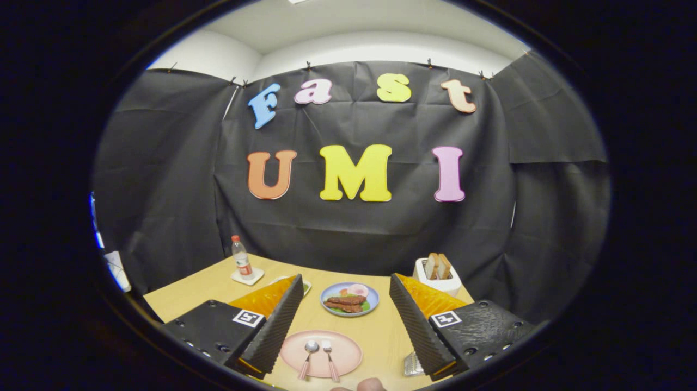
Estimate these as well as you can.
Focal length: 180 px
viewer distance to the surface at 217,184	869 mm
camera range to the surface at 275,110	875 mm
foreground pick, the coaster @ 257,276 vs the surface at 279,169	the coaster @ 257,276
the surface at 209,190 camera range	815 mm
